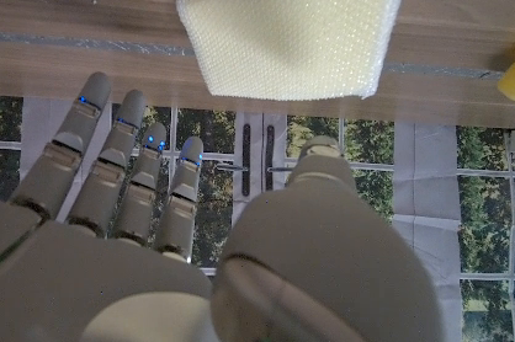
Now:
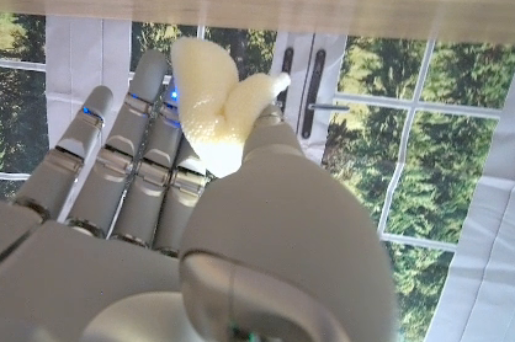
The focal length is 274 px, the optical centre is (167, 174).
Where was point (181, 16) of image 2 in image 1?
[157, 99]
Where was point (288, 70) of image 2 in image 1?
[248, 141]
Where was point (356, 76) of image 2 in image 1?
[298, 145]
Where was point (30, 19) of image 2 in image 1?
[5, 100]
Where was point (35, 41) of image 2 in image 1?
[10, 120]
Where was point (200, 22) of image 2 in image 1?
[173, 104]
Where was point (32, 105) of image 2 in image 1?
[3, 184]
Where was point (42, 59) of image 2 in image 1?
[17, 138]
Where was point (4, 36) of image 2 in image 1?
out of view
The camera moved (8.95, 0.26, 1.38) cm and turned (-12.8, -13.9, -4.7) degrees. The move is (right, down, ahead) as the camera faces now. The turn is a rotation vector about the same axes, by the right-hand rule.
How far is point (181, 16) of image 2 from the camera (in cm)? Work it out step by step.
In image 1: (157, 99)
Lens distortion: small, but non-square pixels can throw off triangulation
Depth ≈ 38.8 cm
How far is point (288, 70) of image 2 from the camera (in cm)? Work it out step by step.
In image 1: (248, 141)
Lens distortion: small, but non-square pixels can throw off triangulation
Depth ≈ 42.3 cm
